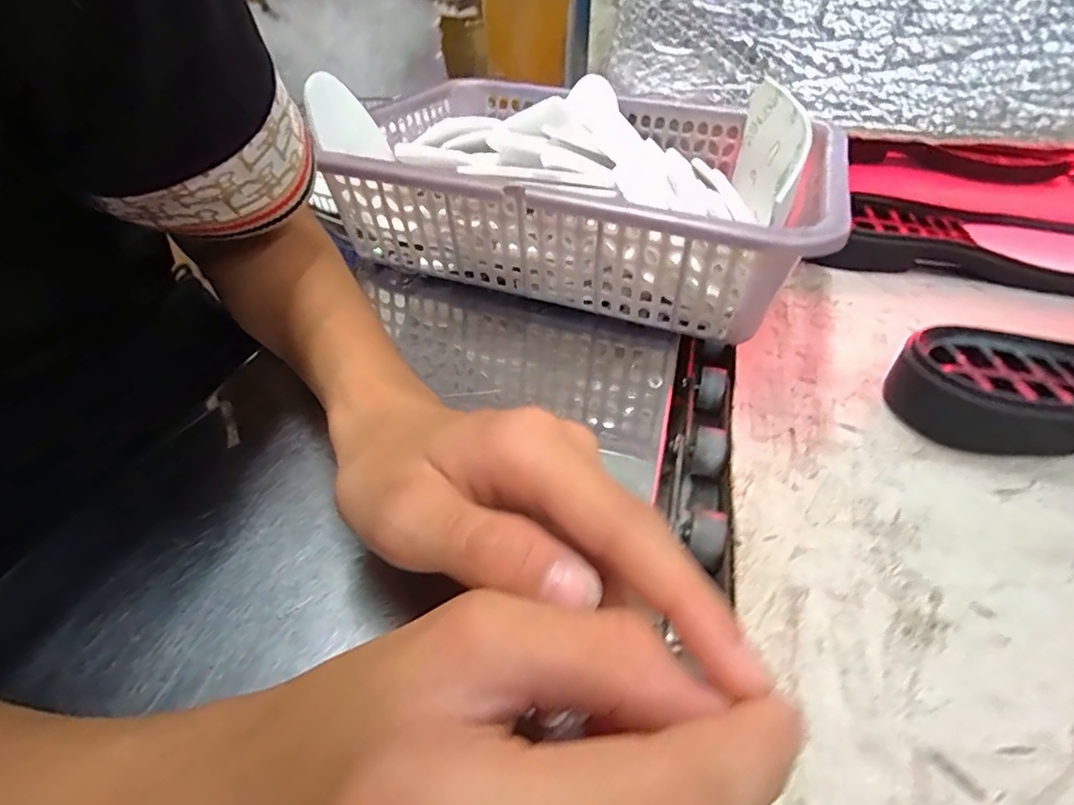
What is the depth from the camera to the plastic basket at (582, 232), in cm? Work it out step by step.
Edges: (315, 160), (848, 235)
Physical span across the line of sight: about 38.4 cm
Span in pixels = sqrt((848 - 315)^2 + (235 - 160)^2) = 538 px
Focal length: about 550 px
Depth = focal length * physical span / span in pixels = 550 * 38.4 / 538 = 39.3 cm
